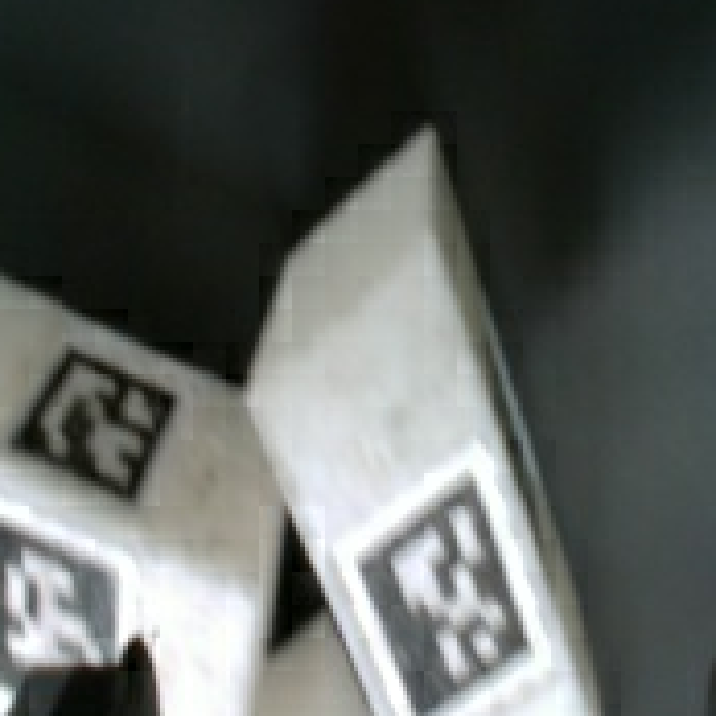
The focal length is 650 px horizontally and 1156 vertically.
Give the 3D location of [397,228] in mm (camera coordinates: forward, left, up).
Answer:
(92, -6, 10)

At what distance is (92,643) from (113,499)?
0.047 feet

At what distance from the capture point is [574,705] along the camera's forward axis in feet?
0.34

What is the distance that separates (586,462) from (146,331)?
0.09 m

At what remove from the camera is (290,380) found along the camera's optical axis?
91 mm

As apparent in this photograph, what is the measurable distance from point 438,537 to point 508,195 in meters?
0.04

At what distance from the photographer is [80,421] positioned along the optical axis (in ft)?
0.38

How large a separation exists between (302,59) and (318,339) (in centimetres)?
3.4

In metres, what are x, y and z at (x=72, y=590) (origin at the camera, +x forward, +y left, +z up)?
(0.108, 0.046, -0.021)

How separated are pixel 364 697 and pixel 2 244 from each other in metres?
0.09

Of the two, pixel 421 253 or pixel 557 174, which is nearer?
pixel 421 253

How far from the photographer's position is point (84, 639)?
110 mm

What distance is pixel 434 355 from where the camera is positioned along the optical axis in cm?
8.8

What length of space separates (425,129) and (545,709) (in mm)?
57

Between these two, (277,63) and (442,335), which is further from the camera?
(277,63)

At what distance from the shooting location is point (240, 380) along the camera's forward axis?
0.417 feet

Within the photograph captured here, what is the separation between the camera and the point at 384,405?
9.1 cm

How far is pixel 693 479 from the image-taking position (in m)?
0.12

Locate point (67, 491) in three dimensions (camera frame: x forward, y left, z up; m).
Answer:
(0.107, 0.046, -0.012)

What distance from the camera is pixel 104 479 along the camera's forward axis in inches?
4.32
